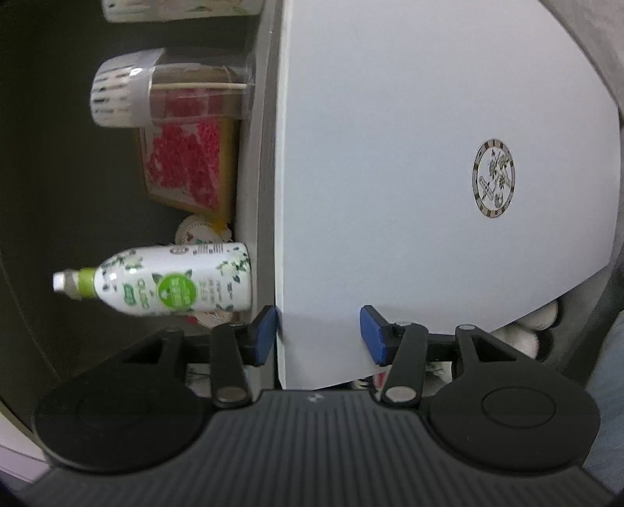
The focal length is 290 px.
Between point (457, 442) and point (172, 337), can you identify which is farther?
point (172, 337)

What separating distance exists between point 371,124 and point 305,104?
0.03 metres

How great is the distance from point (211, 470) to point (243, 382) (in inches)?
1.07

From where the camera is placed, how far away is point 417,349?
0.08 metres

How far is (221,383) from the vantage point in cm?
6.2

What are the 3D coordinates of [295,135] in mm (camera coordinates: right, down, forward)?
(-10, -47, 110)

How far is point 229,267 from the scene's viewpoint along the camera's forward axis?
0.23 meters

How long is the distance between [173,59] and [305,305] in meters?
0.23

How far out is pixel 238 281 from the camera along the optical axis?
0.23 m

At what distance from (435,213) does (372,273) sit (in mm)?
45

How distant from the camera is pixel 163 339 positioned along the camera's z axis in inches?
3.12

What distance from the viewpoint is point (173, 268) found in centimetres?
21.7

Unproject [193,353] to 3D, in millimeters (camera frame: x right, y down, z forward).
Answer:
(-41, 33, 84)

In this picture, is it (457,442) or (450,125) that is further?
(450,125)

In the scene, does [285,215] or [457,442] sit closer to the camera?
[457,442]

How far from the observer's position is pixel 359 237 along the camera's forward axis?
0.424 feet

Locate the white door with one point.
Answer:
(428,175)

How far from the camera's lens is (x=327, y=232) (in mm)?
124
